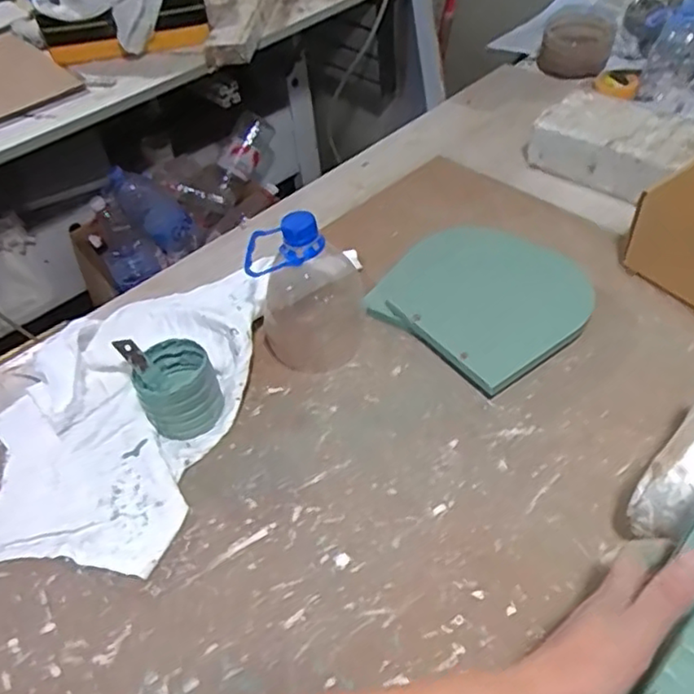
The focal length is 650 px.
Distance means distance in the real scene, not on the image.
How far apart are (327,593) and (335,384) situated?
19.9cm

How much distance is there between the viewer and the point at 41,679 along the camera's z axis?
0.442 metres

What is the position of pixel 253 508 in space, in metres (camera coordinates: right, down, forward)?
(-0.075, 0.130, 0.521)

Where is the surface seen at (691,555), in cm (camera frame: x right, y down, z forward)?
(17.2, 10.4, 32.3)

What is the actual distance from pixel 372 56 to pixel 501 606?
4.476ft

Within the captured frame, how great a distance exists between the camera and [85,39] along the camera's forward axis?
1274 millimetres

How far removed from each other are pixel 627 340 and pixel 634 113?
31.7 cm

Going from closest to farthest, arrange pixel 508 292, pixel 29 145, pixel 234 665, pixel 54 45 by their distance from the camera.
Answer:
pixel 234 665
pixel 508 292
pixel 29 145
pixel 54 45

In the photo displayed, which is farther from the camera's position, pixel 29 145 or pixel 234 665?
pixel 29 145

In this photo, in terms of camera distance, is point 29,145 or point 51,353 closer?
point 51,353

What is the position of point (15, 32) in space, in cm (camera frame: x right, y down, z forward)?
(-76.3, -72.2, 148.9)

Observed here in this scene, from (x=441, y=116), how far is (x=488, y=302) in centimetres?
42.8

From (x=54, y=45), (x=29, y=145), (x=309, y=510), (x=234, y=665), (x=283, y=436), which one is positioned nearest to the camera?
(x=234, y=665)

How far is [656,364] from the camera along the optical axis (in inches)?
22.52

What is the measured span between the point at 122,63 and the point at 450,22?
695mm

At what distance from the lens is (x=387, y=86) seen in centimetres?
162.1

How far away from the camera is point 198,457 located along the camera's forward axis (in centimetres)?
55.6

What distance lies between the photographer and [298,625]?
452mm

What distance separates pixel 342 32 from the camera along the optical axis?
1.580m

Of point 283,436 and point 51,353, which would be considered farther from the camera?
point 51,353

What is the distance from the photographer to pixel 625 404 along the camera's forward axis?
1.803 feet

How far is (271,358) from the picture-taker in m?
0.633

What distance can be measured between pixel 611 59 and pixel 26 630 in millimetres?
1029
